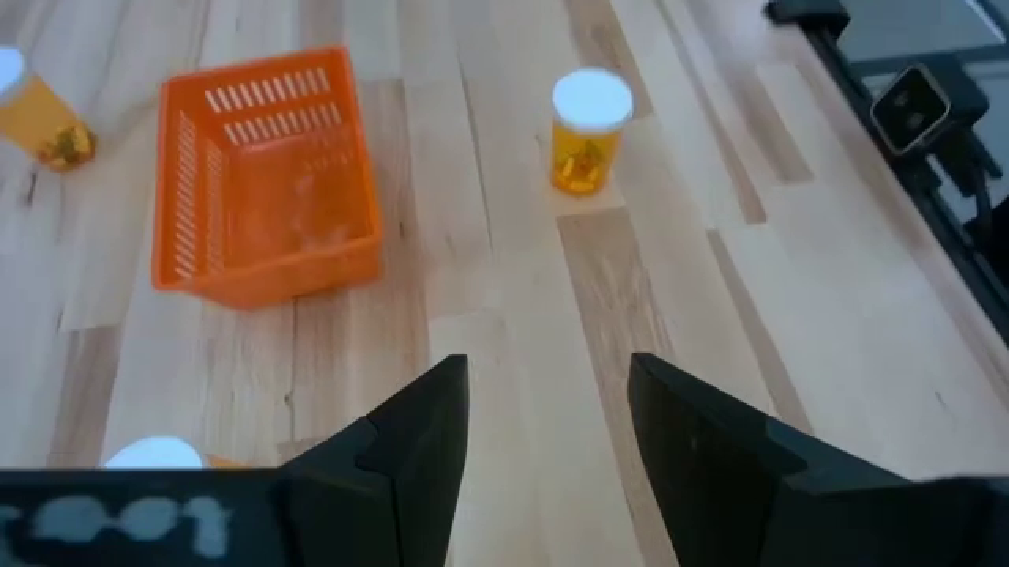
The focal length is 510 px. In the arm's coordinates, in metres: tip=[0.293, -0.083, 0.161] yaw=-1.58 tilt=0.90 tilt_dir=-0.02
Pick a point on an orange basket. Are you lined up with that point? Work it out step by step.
Orange basket: at (268, 226)
Where the gripper would land if it went straight down: (526, 503)
Error right in the picture ≈ -0.161 m
Error up in the picture ≈ 0.161 m
Picture right, in the arm's axes = (cos(yaw), sin(yaw)) = (cos(-1.58), sin(-1.58)) = (-0.009, -1.000)
Picture up, in the arm's axes = (-sin(yaw), cos(yaw)) = (1.000, -0.009)
Move = error right * picture right + error up * picture up = -0.161 * (-0.009, -1.000) + 0.161 * (1.000, -0.009) = (0.162, 0.160) m
Goal = tip + move = (0.293, -0.083) + (0.162, 0.160) = (0.455, 0.077) m
Length of the move = sqrt(0.162^2 + 0.160^2) = 0.228 m
Lined up (within 0.02 m)? 0.228 >= 0.02, so no
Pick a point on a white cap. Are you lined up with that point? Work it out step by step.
White cap: at (593, 100)
Where the gripper would land if it went straight down: (526, 503)
Error right in the picture ≈ 0.037 m
Error up in the picture ≈ 0.195 m
Picture right, in the arm's axes = (cos(yaw), sin(yaw)) = (cos(-1.58), sin(-1.58)) = (-0.009, -1.000)
Picture up, in the arm's axes = (-sin(yaw), cos(yaw)) = (1.000, -0.009)
Move = error right * picture right + error up * picture up = 0.037 * (-0.009, -1.000) + 0.195 * (1.000, -0.009) = (0.195, -0.039) m
Goal = tip + move = (0.293, -0.083) + (0.195, -0.039) = (0.488, -0.122) m
Length of the move = sqrt(0.195^2 + (-0.039)^2) = 0.199 m
Lined up (within 0.02 m)? 0.199 >= 0.02, so no
